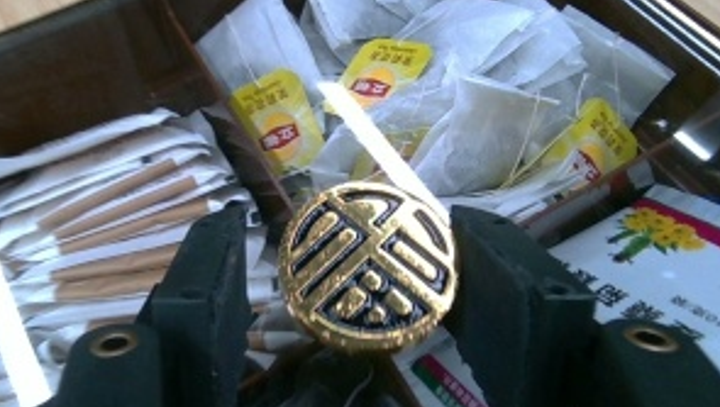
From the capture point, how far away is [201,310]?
68mm

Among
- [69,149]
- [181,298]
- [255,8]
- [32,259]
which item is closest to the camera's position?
[181,298]

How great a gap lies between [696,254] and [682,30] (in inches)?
2.52

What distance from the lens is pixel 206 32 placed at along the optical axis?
184mm

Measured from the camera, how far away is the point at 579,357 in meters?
0.074

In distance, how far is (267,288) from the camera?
0.362 ft

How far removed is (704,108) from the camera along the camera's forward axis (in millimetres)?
164

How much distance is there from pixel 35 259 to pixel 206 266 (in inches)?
3.49

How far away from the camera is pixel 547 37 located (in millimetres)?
167

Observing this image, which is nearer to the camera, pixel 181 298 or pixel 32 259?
pixel 181 298

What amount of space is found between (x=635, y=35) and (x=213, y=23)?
0.449ft

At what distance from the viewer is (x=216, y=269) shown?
0.077 metres

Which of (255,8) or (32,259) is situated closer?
(32,259)

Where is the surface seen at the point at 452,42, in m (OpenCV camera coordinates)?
(0.027, -0.049, 0.165)

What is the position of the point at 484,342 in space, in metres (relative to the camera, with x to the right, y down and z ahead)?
(0.019, 0.022, 0.086)

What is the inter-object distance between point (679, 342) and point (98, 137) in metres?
0.156

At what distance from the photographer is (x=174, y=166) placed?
0.156 m

